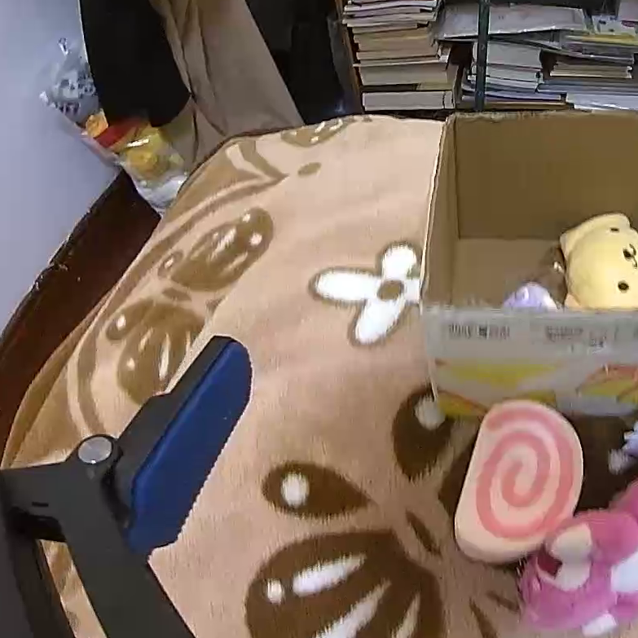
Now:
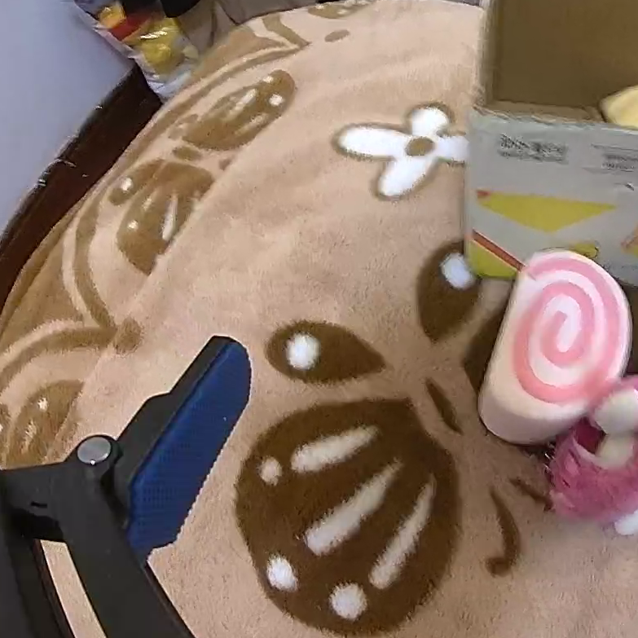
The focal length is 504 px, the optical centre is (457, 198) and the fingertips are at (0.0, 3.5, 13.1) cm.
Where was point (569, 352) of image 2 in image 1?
[526, 495]
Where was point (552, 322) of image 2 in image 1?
[510, 470]
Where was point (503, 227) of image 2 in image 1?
[463, 385]
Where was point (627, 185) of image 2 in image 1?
[571, 348]
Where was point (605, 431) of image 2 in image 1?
[562, 559]
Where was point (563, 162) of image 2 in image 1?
[508, 338]
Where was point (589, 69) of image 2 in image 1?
[548, 205]
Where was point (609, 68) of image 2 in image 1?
[567, 203]
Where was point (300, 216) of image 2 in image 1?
[284, 364]
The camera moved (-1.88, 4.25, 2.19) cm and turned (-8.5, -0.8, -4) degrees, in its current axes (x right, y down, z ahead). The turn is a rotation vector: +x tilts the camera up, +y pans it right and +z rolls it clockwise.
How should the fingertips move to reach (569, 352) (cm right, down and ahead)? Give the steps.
Same point in image 1: (526, 495)
Lens distortion: noticeable, but triangulation still works here
Without the rotation = (526, 495) rotated by (8.5, 0.8, 4) degrees = (511, 406)
Disparity in x = 511 - 569 = -58 px
Pixels from centre = 511 - 457 = 54 px
Depth = (focal length * move right - pixels from centre * move ahead) / disparity = (504 * (-1.88) - 54 * 2.19) / (-58) = (-947.52 - 118.26) / (-58) = -1065.78 / (-58) = 18.4 cm
Right of the camera ~ 4.3 cm
Down from the camera ~ 6.0 cm
From the fingertips = (right, down, depth) - fingertips = (4.3, 6.0, 18.4) - (0.0, 3.5, 13.1) = (4.3, 2.5, 5.3) cm
If I closed now, would that point be between the fingertips? no
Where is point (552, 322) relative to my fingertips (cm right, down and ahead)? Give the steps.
Same point in image 1: (510, 470)
Lens distortion: too large to triangulate
Depth by eye ~ 19.8 cm
Right of the camera ~ 3.9 cm
Down from the camera ~ 5.0 cm
From the fingertips = (right, down, depth) - fingertips = (3.9, 5.0, 19.8) - (0.0, 3.5, 13.1) = (3.9, 1.5, 6.7) cm
If I closed now, would that point be between the fingertips? no
